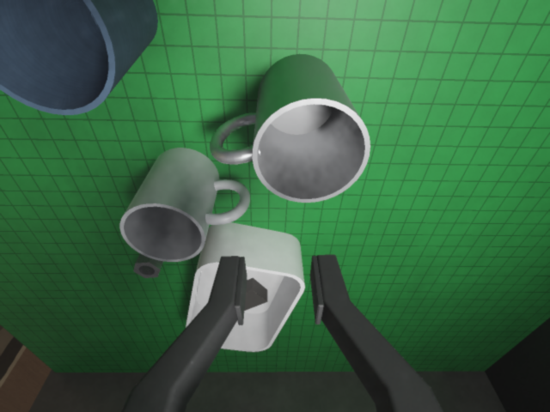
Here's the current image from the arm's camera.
Measured in 3D, the distance from the nut at 147,269 to the bin at 261,257 is 17.9 centimetres.
The 3D distance between the mug at 184,193 and the cup at 70,50 comes to 12.1 centimetres.
Judging by eye, the nut at 147,269 is 39.8 centimetres from the camera.
Weighing the block at 255,293 against the cup at 70,50 for camera distance, the nearer is the cup.
As the crow flies, the block at 255,293 to the spot at 502,133 is 34.3 centimetres.
Measured in 3D, the distance from the spot at 124,69 to the spot at 51,137 is 18.1 centimetres.
